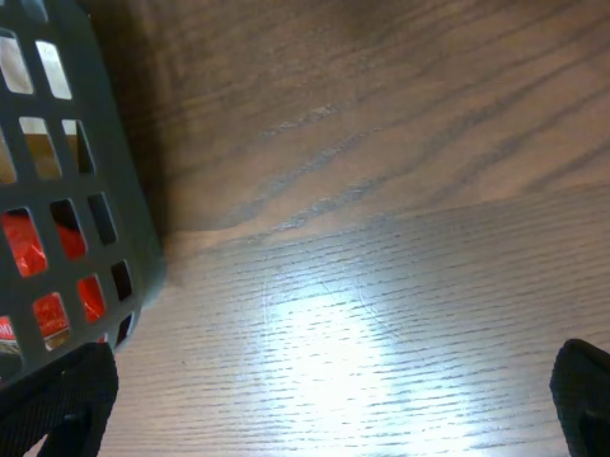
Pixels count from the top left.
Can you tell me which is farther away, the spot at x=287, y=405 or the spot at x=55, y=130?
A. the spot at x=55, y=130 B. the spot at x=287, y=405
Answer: B
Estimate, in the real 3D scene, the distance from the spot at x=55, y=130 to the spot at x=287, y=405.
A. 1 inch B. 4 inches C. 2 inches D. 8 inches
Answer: D
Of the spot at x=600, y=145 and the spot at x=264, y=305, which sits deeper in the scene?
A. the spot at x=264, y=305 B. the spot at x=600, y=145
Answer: A
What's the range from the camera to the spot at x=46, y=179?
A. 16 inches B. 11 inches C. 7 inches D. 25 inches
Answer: C
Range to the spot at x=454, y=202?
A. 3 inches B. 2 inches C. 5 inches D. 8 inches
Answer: D
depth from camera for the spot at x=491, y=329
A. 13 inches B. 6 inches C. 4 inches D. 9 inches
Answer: D
